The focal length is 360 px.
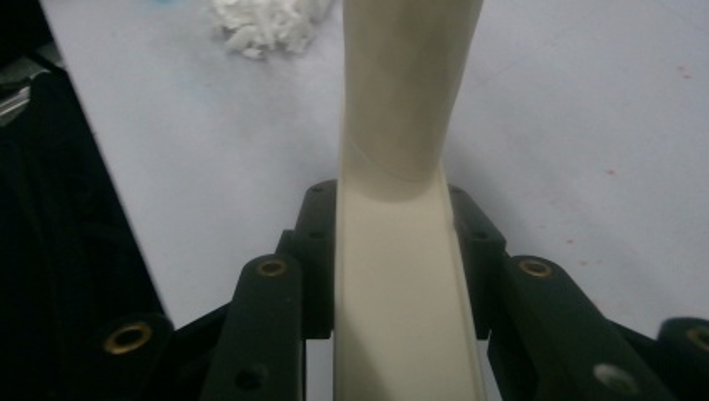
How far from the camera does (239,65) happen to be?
0.245 m

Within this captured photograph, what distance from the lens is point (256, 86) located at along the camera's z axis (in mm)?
237

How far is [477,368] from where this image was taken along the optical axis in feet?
0.221

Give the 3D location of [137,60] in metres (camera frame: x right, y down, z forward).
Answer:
(-0.155, -0.100, 0.259)

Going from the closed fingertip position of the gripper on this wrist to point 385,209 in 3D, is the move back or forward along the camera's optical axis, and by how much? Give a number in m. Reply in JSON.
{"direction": "back", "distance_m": 0.023}

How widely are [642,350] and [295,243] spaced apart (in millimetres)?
67

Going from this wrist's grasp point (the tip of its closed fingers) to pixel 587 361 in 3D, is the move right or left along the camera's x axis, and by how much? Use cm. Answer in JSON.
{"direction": "right", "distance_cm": 2.4}

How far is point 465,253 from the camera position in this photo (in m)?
0.081

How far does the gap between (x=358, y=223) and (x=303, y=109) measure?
156mm

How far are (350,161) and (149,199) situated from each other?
0.565 ft

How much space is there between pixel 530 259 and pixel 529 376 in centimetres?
2.3

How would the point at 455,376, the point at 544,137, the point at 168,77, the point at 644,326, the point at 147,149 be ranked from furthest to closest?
1. the point at 168,77
2. the point at 147,149
3. the point at 544,137
4. the point at 644,326
5. the point at 455,376

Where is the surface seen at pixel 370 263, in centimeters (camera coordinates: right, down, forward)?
(0.4, 1.4, 8.0)

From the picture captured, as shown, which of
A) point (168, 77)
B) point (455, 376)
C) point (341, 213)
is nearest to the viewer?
point (455, 376)

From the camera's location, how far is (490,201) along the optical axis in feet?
0.626

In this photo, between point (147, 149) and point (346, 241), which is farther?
point (147, 149)

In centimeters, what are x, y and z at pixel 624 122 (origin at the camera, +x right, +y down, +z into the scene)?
(14.9, -4.3, 19.9)

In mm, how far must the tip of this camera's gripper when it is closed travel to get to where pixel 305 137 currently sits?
121

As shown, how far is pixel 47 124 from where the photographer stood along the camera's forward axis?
1.063 feet

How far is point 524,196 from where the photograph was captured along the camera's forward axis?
0.190 meters

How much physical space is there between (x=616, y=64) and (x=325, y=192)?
21.3 cm

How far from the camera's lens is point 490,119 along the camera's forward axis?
0.685 feet

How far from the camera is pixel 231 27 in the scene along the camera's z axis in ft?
0.824

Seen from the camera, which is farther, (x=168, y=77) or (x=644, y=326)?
(x=168, y=77)

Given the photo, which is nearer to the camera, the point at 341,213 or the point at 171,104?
the point at 341,213

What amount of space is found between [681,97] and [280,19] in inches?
9.67

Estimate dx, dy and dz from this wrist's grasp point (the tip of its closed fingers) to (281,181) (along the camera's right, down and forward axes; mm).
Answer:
(-50, -17, 97)
